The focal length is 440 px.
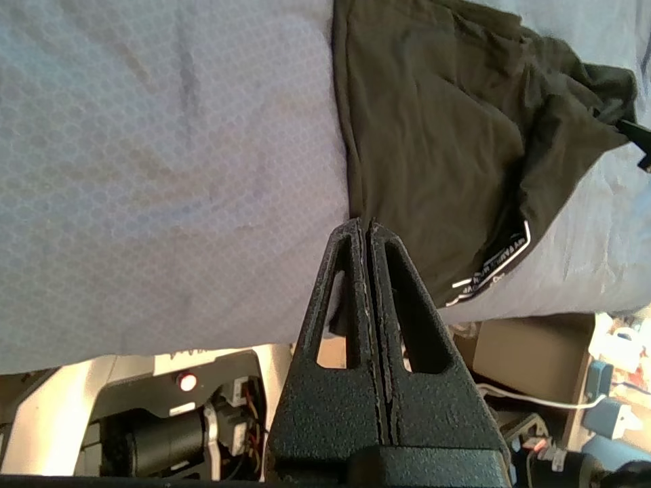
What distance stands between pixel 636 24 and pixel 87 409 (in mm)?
993

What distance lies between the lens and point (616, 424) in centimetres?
124.6

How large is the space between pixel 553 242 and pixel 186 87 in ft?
1.910

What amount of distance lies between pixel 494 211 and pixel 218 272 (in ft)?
1.090

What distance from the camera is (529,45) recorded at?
1.393 ft

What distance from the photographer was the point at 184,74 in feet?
0.844

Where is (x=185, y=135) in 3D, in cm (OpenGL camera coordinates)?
(-8.3, 6.4, -26.1)

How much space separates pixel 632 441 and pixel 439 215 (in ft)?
4.964

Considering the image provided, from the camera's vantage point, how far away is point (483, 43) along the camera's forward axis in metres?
0.411

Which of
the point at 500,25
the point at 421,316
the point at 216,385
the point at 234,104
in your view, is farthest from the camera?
the point at 216,385

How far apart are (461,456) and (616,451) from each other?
1.708 meters

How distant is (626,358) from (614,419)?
181 mm

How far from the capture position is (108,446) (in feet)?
2.119

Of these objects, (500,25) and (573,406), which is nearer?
(500,25)

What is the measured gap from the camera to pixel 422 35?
356mm

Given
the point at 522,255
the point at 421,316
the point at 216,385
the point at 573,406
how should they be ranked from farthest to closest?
the point at 573,406 → the point at 216,385 → the point at 522,255 → the point at 421,316

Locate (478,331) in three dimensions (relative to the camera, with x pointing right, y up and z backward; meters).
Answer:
(0.551, -0.319, -1.592)

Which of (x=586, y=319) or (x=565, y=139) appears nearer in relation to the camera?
(x=565, y=139)

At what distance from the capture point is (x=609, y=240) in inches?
33.58

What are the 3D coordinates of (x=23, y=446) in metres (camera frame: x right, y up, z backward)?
(-0.372, -0.249, -0.531)

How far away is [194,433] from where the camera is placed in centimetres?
73.0

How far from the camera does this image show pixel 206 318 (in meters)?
0.310
